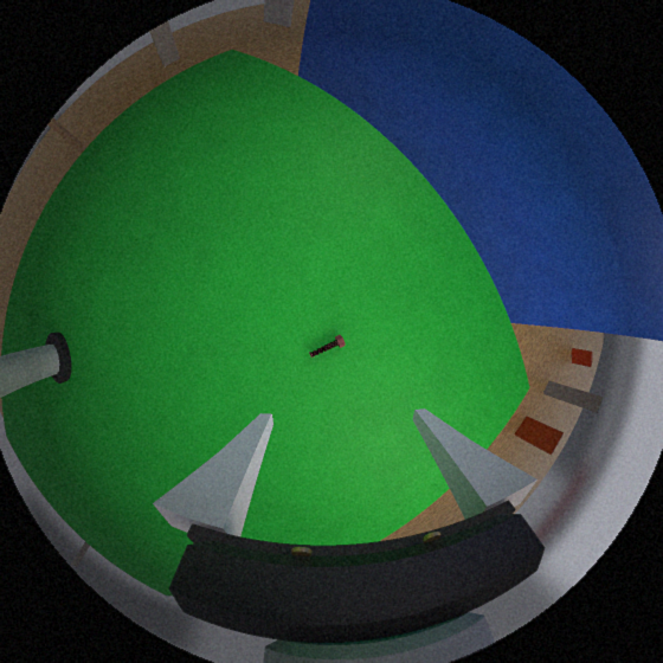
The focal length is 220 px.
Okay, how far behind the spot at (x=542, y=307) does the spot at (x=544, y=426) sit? 66.1 centimeters
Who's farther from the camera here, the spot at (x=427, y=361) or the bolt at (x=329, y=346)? The spot at (x=427, y=361)
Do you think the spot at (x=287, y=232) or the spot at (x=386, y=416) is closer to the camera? The spot at (x=287, y=232)
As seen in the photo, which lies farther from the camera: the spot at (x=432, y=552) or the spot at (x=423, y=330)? The spot at (x=423, y=330)
